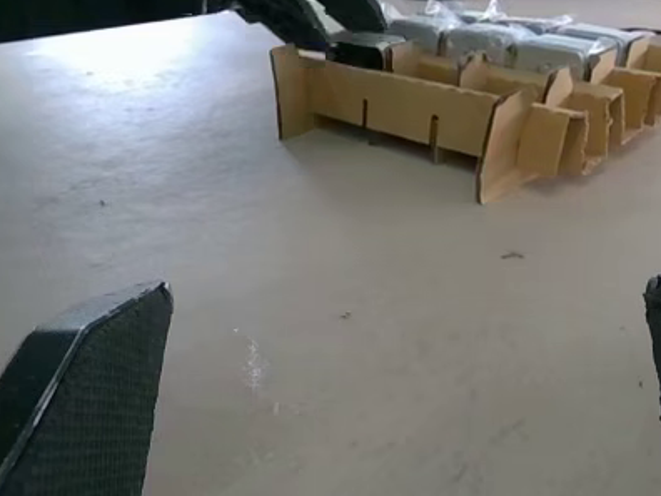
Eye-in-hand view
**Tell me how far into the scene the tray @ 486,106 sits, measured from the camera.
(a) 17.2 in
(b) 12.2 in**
b

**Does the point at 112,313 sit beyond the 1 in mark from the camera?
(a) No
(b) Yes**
b

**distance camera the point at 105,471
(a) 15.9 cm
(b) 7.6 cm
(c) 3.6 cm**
b

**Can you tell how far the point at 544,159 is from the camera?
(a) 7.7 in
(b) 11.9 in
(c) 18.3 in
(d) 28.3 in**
b

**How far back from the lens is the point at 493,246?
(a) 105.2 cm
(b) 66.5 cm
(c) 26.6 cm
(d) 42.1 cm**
c

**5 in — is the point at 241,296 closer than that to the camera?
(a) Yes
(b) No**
b

